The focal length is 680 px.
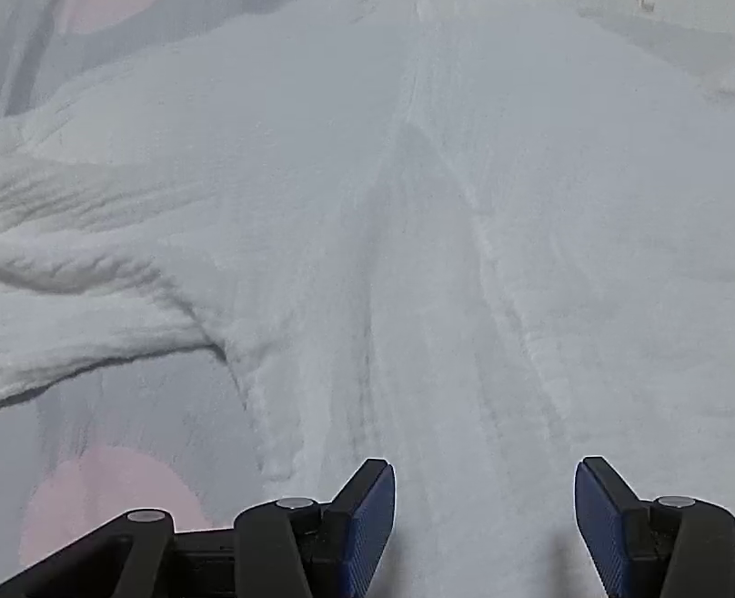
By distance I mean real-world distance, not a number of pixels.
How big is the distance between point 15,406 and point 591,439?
20.1cm

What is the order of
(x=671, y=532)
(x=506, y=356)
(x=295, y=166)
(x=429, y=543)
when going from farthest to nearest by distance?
(x=295, y=166) > (x=506, y=356) > (x=429, y=543) > (x=671, y=532)

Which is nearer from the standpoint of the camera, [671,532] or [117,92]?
[671,532]

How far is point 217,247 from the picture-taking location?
0.831 ft

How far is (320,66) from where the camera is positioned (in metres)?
0.306

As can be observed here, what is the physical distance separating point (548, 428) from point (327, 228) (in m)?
0.110

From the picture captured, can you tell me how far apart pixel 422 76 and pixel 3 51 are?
227 millimetres

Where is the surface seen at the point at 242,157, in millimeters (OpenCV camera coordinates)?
(-53, -58, 276)

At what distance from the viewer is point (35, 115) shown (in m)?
0.288

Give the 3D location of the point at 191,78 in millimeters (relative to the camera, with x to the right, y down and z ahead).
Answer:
(-85, -101, 300)

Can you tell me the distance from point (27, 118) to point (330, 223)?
0.531 ft

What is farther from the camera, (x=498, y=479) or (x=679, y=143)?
(x=679, y=143)

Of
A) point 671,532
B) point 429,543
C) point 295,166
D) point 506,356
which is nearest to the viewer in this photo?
point 671,532

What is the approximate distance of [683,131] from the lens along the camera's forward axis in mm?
296

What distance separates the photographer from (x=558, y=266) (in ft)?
0.827

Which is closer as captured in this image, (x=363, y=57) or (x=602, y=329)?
(x=602, y=329)

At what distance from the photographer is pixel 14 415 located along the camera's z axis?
0.715 feet

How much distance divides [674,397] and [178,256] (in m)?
0.188

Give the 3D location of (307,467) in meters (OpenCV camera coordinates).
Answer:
(-0.020, 0.053, 0.211)

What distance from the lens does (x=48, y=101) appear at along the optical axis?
0.293m

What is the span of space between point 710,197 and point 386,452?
18.6cm

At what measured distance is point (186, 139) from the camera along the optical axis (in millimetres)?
281

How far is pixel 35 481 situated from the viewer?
8.14 inches
